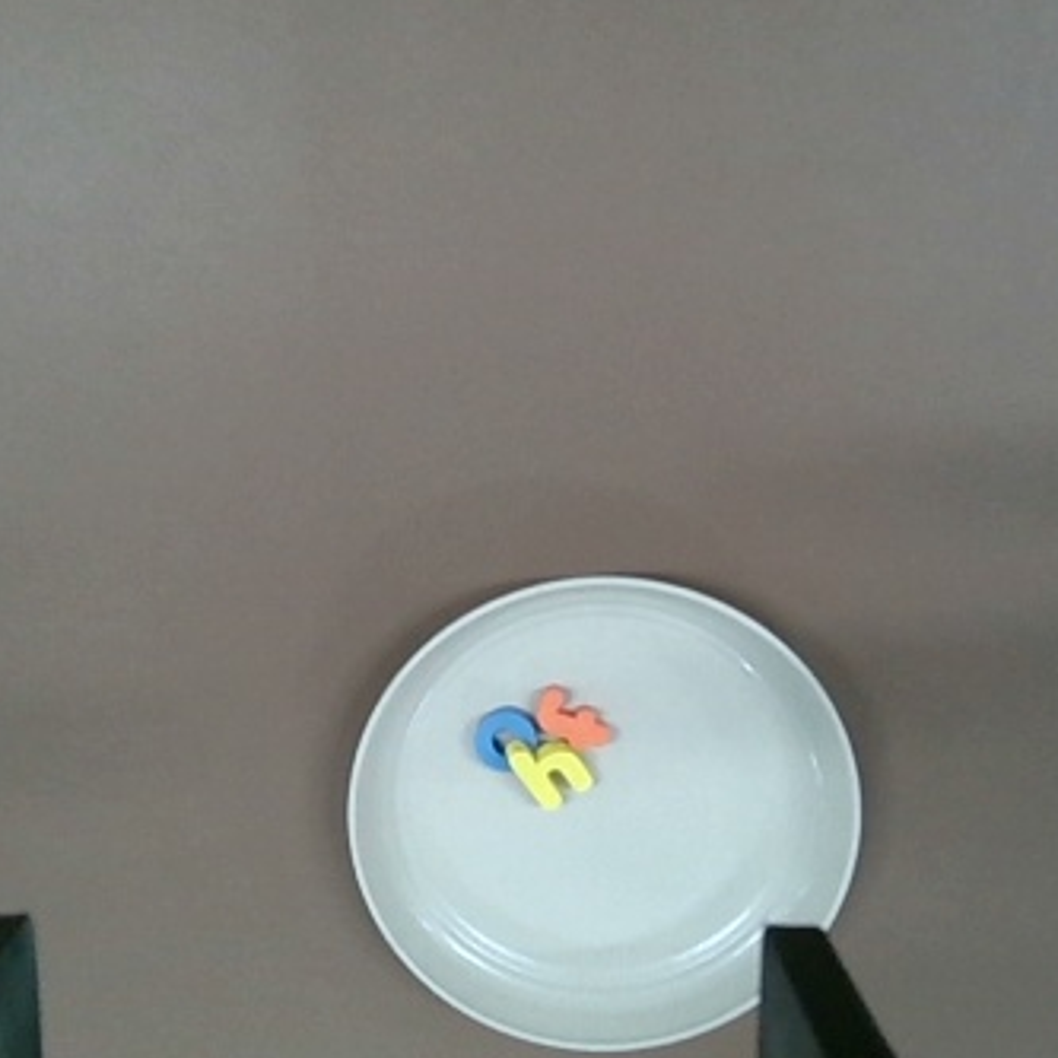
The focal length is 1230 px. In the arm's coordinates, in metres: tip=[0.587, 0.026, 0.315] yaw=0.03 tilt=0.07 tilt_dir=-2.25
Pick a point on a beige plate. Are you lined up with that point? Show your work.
Beige plate: at (640, 929)
Where the gripper would land: (493, 517)
Gap right in the image ≈ 0.058 m
Gap up in the image ≈ -0.174 m
Image right, in the arm's axes = (cos(yaw), sin(yaw)) = (cos(0.03), sin(0.03)) = (1.000, 0.030)
Image up, in the arm's axes = (-sin(yaw), cos(yaw)) = (-0.030, 1.000)
Move = gap right · image right + gap up · image up = 0.058 · (1.000, 0.030) + (-0.174) · (-0.030, 1.000) = (0.063, -0.172) m
Target = tip + move = (0.587, 0.026) + (0.063, -0.172) = (0.650, -0.146) m
Distance to move = √(0.063² + (-0.172)²) = 0.183 m
Lined up (within 0.02 m)? 0.183 ≥ 0.02, so no
